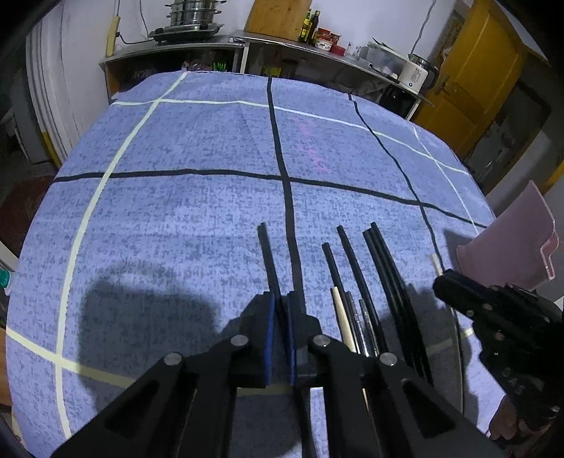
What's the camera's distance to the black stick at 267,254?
The camera is 0.143 m from the black stick at 267,254.
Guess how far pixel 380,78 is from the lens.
Depth: 0.784 m.
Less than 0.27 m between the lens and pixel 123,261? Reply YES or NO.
YES
